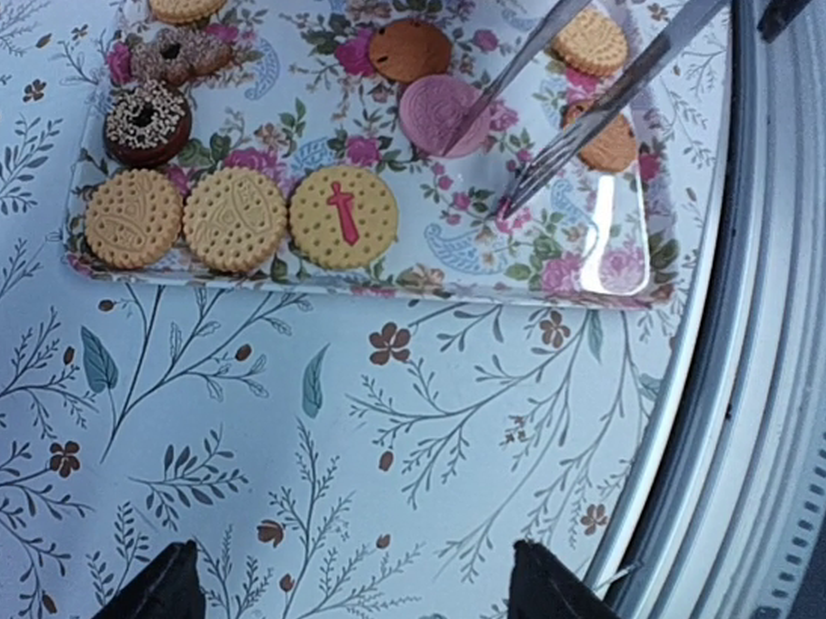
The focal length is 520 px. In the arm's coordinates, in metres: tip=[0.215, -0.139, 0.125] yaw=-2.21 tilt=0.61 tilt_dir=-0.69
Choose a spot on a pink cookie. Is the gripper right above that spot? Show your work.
Pink cookie: at (441, 110)
Where the gripper would land: (348, 476)
Offset right in the picture ≈ 0.046 m
Offset up in the picture ≈ 0.170 m
Picture right, in the arm's axes = (cos(yaw), sin(yaw)) = (cos(-2.21), sin(-2.21)) = (-0.597, -0.803)
Picture up, in the arm's axes = (-sin(yaw), cos(yaw)) = (0.803, -0.597)
Move = offset right × picture right + offset up × picture up = 0.046 × (-0.597, -0.803) + 0.170 × (0.803, -0.597) = (0.109, -0.138) m
Goal = tip + move = (0.215, -0.139) + (0.109, -0.138) = (0.324, -0.277) m
Distance to move = √(0.109² + (-0.138)²) = 0.176 m
Lined up (within 0.02 m)? 0.176 ≥ 0.02, so no
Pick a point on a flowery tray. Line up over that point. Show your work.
Flowery tray: at (479, 280)
Where the gripper would land: (348, 476)
Offset right in the picture ≈ 0.059 m
Offset up in the picture ≈ 0.086 m
Picture right, in the arm's axes = (cos(yaw), sin(yaw)) = (cos(-2.21), sin(-2.21)) = (-0.597, -0.803)
Picture up, in the arm's axes = (-sin(yaw), cos(yaw)) = (0.803, -0.597)
Move = offset right × picture right + offset up × picture up = 0.059 × (-0.597, -0.803) + 0.086 × (0.803, -0.597) = (0.034, -0.099) m
Goal = tip + move = (0.215, -0.139) + (0.034, -0.099) = (0.249, -0.238) m
Distance to move = √(0.034² + (-0.099)²) = 0.105 m
Lined up before the move (within 0.02 m)? 0.105 ≥ 0.02, so no
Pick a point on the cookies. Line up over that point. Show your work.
Cookies: at (234, 218)
Where the gripper would land: (348, 476)
Offset right in the picture ≈ -0.049 m
Offset up in the picture ≈ 0.112 m
Picture right, in the arm's axes = (cos(yaw), sin(yaw)) = (cos(-2.21), sin(-2.21)) = (-0.597, -0.803)
Picture up, in the arm's axes = (-sin(yaw), cos(yaw)) = (0.803, -0.597)
Move = offset right × picture right + offset up × picture up = -0.049 × (-0.597, -0.803) + 0.112 × (0.803, -0.597) = (0.119, -0.028) m
Goal = tip + move = (0.215, -0.139) + (0.119, -0.028) = (0.334, -0.167) m
Distance to move = √(0.119² + (-0.028)²) = 0.122 m
Lined up before the move (within 0.02 m)? 0.122 ≥ 0.02, so no
